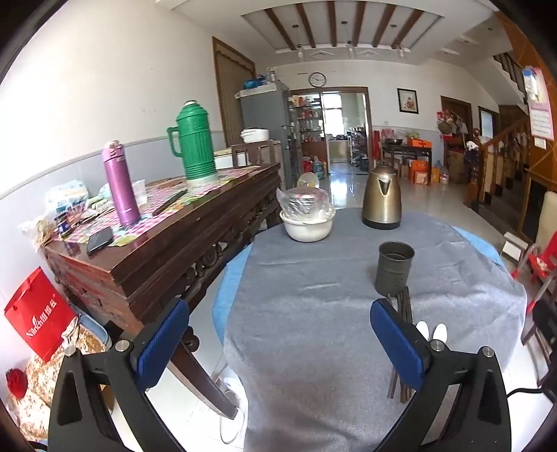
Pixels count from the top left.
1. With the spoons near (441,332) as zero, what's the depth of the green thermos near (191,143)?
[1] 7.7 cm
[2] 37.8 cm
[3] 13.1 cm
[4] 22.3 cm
[2]
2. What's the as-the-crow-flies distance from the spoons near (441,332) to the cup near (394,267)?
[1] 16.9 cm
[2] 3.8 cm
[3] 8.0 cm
[1]
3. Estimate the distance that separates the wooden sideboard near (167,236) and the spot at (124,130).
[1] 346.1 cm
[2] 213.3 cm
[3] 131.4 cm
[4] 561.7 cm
[3]
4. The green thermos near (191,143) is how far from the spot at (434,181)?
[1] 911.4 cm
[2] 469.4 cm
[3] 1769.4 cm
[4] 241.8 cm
[2]
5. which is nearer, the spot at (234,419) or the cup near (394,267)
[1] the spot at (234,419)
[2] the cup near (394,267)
[2]
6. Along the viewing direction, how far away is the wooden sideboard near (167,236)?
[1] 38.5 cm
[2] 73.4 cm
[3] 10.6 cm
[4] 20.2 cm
[1]
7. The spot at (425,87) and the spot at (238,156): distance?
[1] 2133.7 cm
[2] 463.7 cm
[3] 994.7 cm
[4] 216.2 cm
[2]
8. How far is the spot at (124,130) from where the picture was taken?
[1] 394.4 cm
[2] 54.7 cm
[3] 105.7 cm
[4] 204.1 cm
[3]
